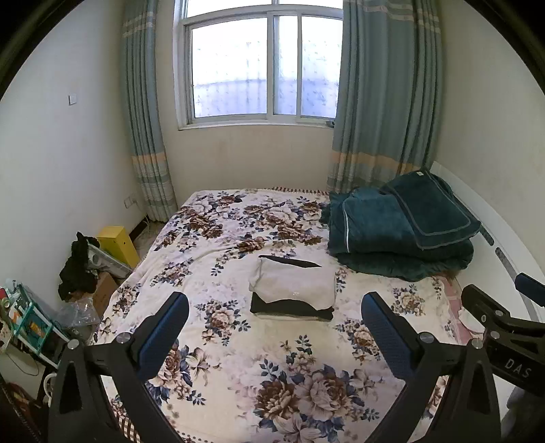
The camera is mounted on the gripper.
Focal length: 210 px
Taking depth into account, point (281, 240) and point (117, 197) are 5.5 ft apart.
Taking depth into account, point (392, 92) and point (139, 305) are 6.8 ft apart.
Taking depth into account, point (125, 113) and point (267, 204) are 5.2 ft apart.
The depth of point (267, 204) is 4.6 ft.
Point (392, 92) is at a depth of 3.7 ft.
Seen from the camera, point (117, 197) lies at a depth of 5.2 ft.
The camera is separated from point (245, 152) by 5.4 ft.
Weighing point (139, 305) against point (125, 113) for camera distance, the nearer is point (139, 305).
